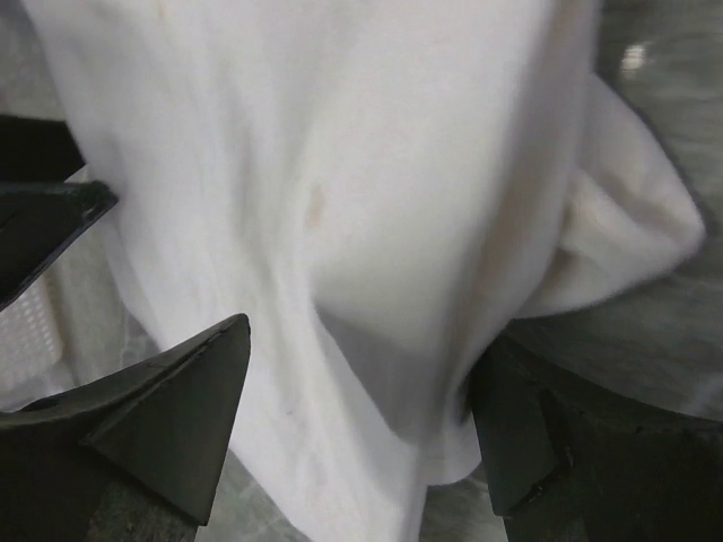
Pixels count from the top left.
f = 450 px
(1) Checking: how far is the surface at [564, 112] from my camera right now in cm?
Solution: It's roughly 10.1 centimeters from the lens.
(2) i need the depth for the shirt seen at [374, 169]
[cm]
Solution: Looks like 12.8 centimeters.
(3) Please report the distance between the lens and the surface at [516, 200]. [cm]
Solution: 11.0 centimeters.
(4) At what distance from the camera does the surface at [684, 171] appear in cm?
Solution: Roughly 9.9 centimeters.
